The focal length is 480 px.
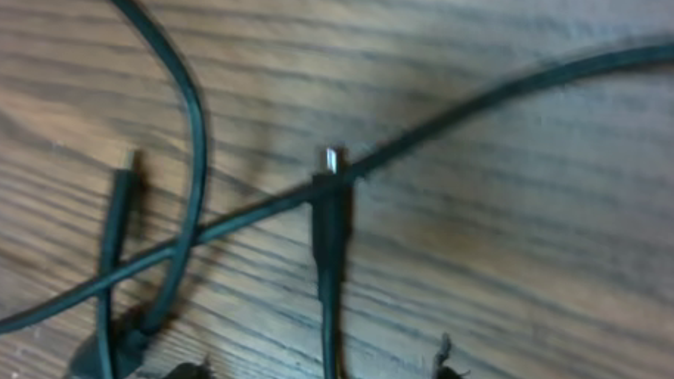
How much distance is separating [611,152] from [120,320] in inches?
5.68

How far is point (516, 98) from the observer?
11.8 centimetres

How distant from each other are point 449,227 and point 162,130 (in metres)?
0.085

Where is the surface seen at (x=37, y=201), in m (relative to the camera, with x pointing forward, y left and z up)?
(0.151, 0.096, -0.004)

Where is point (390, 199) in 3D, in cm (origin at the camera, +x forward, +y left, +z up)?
(12.8, -1.4, -0.3)

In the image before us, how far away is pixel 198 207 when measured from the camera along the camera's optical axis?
0.391 feet

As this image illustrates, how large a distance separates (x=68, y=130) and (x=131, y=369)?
0.248ft

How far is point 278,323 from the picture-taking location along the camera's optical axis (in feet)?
0.453

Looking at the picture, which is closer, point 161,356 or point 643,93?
point 643,93

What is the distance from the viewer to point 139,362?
14.1cm

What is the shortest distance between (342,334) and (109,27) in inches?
4.37

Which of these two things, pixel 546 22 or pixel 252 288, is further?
pixel 252 288

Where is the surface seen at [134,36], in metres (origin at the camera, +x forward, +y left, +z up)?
(0.138, 0.058, 0.044)

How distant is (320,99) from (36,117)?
91 millimetres

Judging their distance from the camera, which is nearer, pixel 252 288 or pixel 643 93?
pixel 643 93

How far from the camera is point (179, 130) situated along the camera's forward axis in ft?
0.452

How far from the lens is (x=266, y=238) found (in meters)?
0.136

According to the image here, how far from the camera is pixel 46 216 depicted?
0.493 ft

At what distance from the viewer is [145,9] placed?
0.136 m

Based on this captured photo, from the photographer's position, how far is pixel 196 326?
144 millimetres

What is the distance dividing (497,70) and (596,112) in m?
0.025
